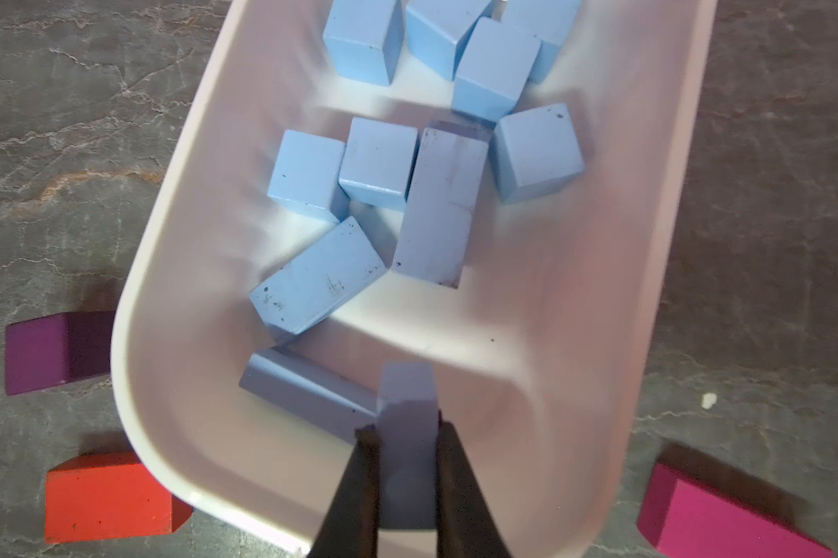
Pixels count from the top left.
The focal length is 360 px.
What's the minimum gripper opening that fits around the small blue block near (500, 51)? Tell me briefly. Approximately 2.9cm.
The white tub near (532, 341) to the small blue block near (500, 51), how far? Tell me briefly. Looks like 12.3cm.
